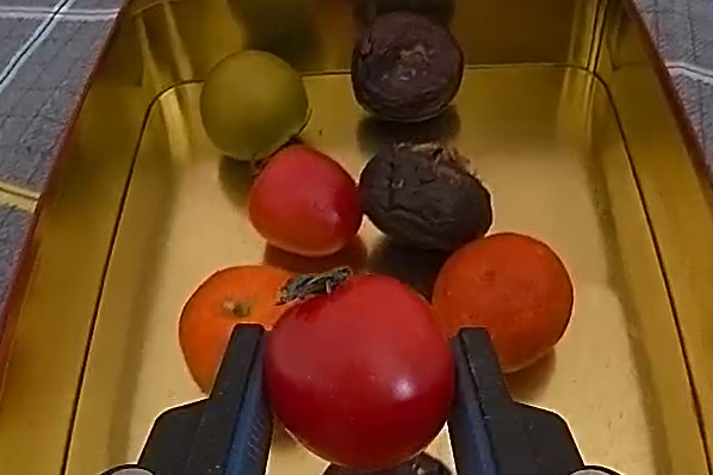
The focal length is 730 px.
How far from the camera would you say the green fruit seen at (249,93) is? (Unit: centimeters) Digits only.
23.8
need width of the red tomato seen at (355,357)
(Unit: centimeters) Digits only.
2.7
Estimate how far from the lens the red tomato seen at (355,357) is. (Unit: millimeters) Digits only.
98
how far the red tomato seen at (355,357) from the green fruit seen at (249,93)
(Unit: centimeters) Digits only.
15.2
